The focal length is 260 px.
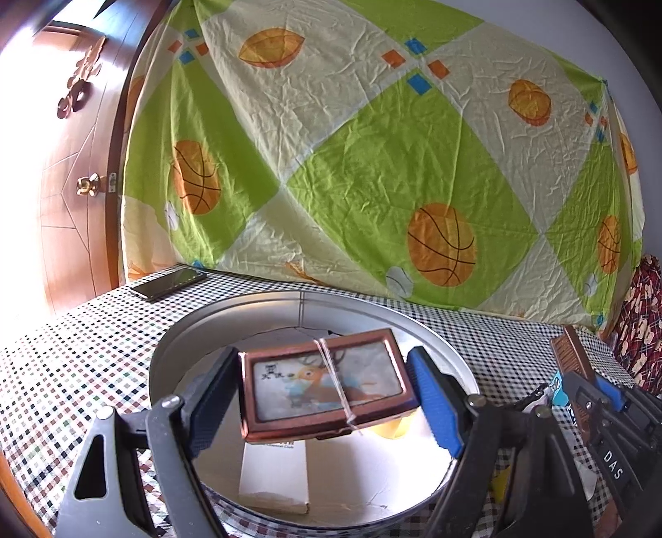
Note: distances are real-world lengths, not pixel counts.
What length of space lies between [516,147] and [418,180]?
246 millimetres

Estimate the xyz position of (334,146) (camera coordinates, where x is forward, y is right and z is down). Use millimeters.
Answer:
(407, 19, -245)

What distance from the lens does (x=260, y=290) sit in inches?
18.83

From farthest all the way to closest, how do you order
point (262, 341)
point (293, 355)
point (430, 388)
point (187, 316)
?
point (262, 341) → point (187, 316) → point (293, 355) → point (430, 388)

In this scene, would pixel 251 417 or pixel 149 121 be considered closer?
pixel 251 417

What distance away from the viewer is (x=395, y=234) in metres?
0.447

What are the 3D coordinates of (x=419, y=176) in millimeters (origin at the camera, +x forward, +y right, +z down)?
(401, 172, -190)

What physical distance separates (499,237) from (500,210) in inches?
2.18

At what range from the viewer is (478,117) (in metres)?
0.341

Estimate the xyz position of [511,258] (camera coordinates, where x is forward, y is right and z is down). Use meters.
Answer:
(0.422, 0.394, -0.052)

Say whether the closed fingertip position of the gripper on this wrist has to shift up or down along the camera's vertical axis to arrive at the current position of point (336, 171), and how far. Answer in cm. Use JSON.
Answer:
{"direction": "up", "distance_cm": 23.3}

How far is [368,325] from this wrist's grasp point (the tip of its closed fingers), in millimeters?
187

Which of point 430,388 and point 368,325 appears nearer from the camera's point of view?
point 430,388

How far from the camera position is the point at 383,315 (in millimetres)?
294

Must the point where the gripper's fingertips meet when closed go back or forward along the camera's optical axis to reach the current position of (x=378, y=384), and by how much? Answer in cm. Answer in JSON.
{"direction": "back", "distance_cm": 3.3}

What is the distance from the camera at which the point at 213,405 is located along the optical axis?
7.7 cm

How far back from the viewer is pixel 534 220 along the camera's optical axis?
1.259 feet

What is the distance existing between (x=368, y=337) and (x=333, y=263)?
1.303ft

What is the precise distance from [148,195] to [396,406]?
2.163ft

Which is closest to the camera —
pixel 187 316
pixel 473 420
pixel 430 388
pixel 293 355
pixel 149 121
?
pixel 473 420

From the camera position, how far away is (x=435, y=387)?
81 millimetres

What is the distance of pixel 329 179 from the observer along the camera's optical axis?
1.411 ft

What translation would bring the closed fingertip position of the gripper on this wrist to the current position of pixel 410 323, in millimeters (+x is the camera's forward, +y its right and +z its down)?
(139, 97, 10)

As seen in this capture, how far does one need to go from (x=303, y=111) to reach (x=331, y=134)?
72 millimetres

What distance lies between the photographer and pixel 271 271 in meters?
0.519

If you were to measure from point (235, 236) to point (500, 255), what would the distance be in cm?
55.0

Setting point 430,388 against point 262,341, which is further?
point 262,341
